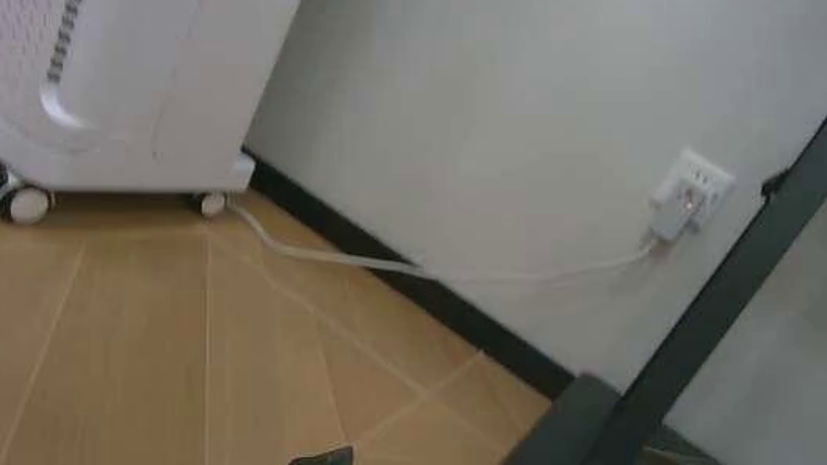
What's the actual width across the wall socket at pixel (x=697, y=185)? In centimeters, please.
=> It's about 8.3 cm across.
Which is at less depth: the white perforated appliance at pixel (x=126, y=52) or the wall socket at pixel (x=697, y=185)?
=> The white perforated appliance, I think.
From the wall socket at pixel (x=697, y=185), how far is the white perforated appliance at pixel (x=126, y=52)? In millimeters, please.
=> Approximately 711 mm.
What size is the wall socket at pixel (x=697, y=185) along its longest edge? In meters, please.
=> 0.125 m end to end.
